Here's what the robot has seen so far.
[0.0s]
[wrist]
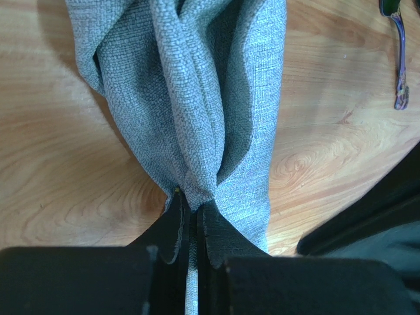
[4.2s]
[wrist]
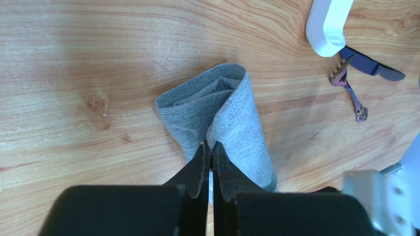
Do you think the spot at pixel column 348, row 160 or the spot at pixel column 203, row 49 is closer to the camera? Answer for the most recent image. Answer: the spot at pixel column 203, row 49
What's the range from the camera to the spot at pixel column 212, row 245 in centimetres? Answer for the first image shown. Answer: 7.9 centimeters
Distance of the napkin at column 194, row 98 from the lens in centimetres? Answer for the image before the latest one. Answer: 10.1 centimeters
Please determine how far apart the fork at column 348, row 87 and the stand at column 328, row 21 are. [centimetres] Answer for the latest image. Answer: 13.0 centimeters
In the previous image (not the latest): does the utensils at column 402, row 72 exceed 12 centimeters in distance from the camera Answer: yes
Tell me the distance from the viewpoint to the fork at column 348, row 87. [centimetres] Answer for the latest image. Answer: 28.0 centimeters
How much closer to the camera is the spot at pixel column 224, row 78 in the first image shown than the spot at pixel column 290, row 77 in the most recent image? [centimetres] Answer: 10.4 centimeters
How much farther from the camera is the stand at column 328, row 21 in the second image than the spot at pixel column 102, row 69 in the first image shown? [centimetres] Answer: 8.6 centimeters
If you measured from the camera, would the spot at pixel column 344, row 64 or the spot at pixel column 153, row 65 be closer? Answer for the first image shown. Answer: the spot at pixel column 153, row 65
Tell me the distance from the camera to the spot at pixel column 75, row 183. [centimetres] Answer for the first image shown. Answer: 11.3 centimeters
